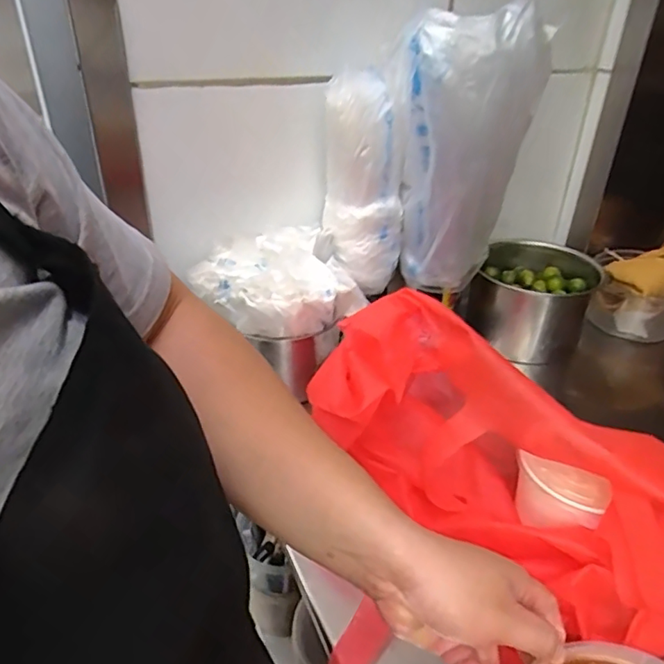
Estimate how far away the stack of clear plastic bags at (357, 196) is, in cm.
63.1
